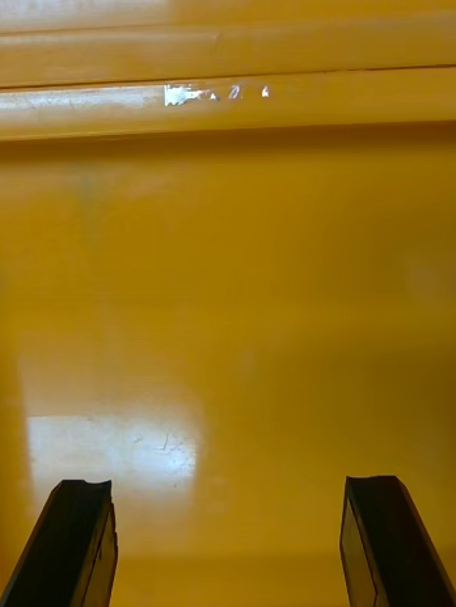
[request] How far is the yellow plastic bin at (x=248, y=306) from me, looking through this camera?
[reply] About 9.4 inches from the camera.
[request] How far is pixel (x=313, y=21) from me, looking through this camera?
[reply] About 5.5 inches from the camera.
[request] How far is pixel (x=419, y=434) from me, looking through this camera?
[reply] About 10.3 inches from the camera.
[request] How far is pixel (x=53, y=125) from me, looking through this camera?
[reply] About 6.0 inches from the camera.
[request] How far is pixel (x=236, y=84) from me, looking through this camera?
[reply] About 5.8 inches from the camera.
[request] How far is pixel (x=271, y=567) from me, looking through this camera?
[reply] About 11.6 inches from the camera.
